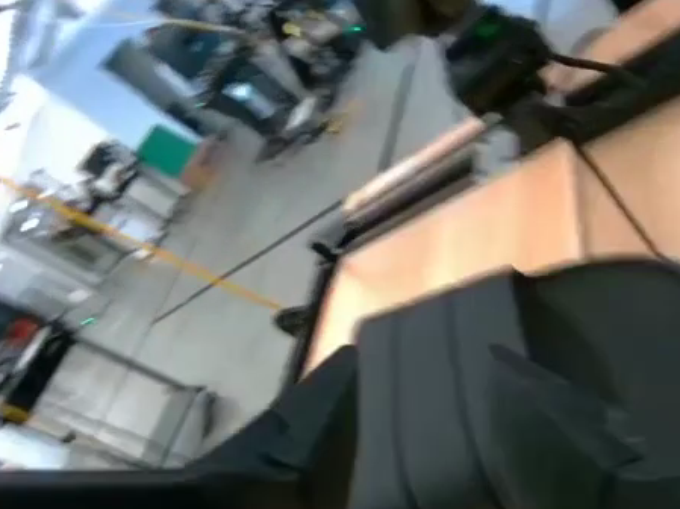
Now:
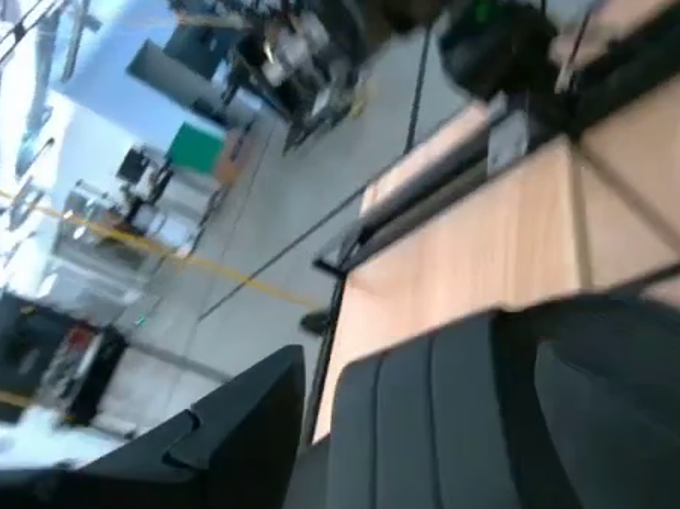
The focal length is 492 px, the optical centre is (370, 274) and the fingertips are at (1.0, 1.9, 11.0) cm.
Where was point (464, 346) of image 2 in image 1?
[489, 299]
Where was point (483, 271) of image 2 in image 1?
[486, 251]
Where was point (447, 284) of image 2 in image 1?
[447, 264]
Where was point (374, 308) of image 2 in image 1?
[366, 291]
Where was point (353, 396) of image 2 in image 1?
[373, 345]
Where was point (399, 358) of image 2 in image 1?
[417, 313]
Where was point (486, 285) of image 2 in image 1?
[493, 264]
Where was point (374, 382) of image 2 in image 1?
[393, 333]
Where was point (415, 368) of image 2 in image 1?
[438, 322]
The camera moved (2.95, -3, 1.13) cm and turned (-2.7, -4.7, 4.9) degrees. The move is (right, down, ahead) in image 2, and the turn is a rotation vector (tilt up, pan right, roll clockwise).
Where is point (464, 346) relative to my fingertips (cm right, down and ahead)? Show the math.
In image 1: (489, 299)
Lens distortion: small
With the camera's turn undone = (489, 299) rotated by (2.7, 4.7, -4.9) degrees = (533, 264)
Shift in y = 264 - 346 = -82 px
Pixels from centre = 264 - 274 = -10 px
Depth = (focal length * move down - pixels from centre * move ahead) / shift = (492 * (-3) - (-10) * 1.13) / (-82) = (-1476 - (-11.3)) / (-82) = -1464.7 / (-82) = 17.9 cm
Right of the camera = (x - centre x) * depth / focal length = (464 - 370) * 17.9 / 492 = 3.4 cm
Down from the camera = (y - centre y) * depth / focal length = (346 - 274) * 17.9 / 492 = 2.6 cm
Offset = (right, down, depth) - fingertips = (3.4, 2.6, 17.9) - (1.0, 1.9, 11.0) = (2.4, 0.7, 6.9) cm
Is that point where the fingertips would close? no
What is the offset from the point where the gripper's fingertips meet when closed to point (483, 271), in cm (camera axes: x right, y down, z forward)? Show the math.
In image 1: (486, 251)
Lens distortion: small
With the camera's turn undone = (486, 251) rotated by (2.7, 4.7, -4.9) degrees = (527, 215)
Shift in y = 215 - 271 = -56 px
Pixels from centre = 215 - 274 = -59 px
Depth = (focal length * move down - pixels from centre * move ahead) / shift = (492 * (-3) - (-59) * 1.13) / (-56) = (-1476 - (-66.67)) / (-56) = -1409.33 / (-56) = 25.2 cm
Right of the camera = (x - centre x) * depth / focal length = (483 - 370) * 25.2 / 492 = 5.8 cm
Down from the camera = (y - centre y) * depth / focal length = (271 - 274) * 25.2 / 492 = -0.2 cm
Offset = (right, down, depth) - fingertips = (5.8, -0.2, 25.2) - (1.0, 1.9, 11.0) = (4.8, -2.1, 14.2) cm
Is that point where the fingertips would close? no
